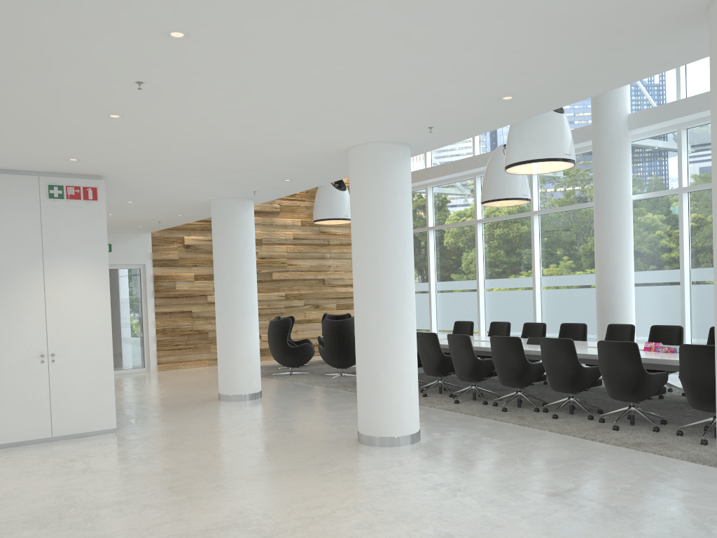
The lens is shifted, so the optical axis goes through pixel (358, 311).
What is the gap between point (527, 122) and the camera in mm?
7594

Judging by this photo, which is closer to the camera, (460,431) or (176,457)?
(176,457)

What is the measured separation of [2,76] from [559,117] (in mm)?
5972

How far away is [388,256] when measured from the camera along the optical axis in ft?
20.7

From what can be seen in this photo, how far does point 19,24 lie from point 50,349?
181 inches

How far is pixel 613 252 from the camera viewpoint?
36.2 feet

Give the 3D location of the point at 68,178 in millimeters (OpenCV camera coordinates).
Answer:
(-3381, -1549, 7233)

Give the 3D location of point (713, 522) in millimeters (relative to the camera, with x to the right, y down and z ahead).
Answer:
(2321, 1377, 4055)

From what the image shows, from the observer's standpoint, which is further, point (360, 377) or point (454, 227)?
point (454, 227)

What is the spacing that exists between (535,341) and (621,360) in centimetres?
262

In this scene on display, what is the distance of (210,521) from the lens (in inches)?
174

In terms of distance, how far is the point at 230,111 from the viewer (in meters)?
5.07

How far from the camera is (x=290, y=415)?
825 centimetres

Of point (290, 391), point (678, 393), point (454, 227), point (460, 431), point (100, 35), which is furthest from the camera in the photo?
point (454, 227)

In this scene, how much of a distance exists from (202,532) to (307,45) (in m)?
3.23

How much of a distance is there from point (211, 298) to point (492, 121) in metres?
10.1

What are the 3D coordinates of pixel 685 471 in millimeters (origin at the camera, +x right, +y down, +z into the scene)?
(2718, 1329, 5167)

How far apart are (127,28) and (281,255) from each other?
12.1 metres

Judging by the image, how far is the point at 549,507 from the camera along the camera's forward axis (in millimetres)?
4448

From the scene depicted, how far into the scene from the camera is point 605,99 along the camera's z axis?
36.0 ft

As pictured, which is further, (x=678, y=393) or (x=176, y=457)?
(x=678, y=393)

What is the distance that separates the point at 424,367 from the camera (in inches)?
367

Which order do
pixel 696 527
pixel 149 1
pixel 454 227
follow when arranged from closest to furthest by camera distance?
pixel 149 1
pixel 696 527
pixel 454 227
